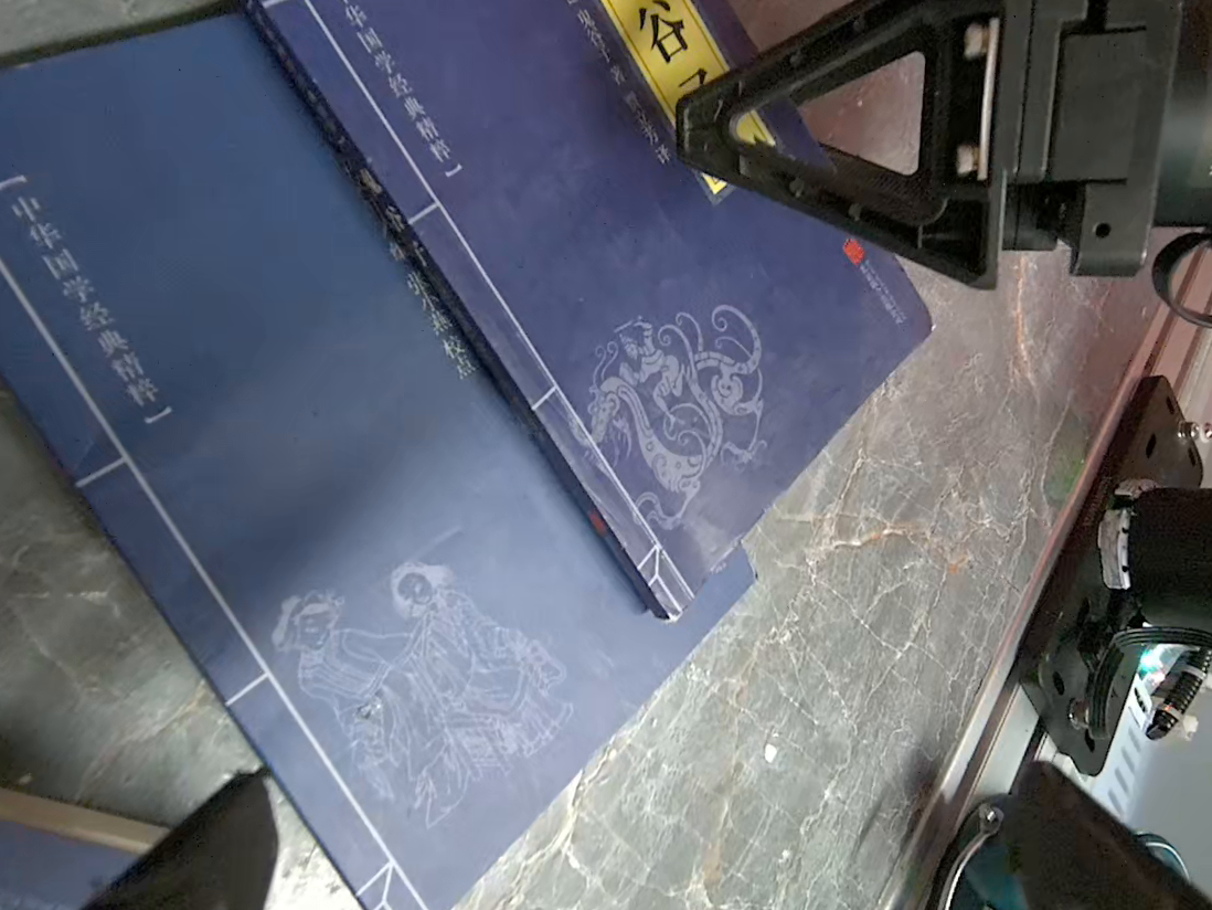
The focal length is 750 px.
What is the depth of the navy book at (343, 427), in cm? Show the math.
Physical size ≈ 18.6 cm
Edges: (84, 50), (578, 770)
Apparent size = sqrt((578 - 84)^2 + (770 - 50)^2) = 873 px
Distance from the camera = focal length * physical size / apparent size = 750 * 18.6 / 873 = 16.0 cm
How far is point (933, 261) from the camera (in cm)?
16.2
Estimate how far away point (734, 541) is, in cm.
21.7
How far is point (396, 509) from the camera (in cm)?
17.2
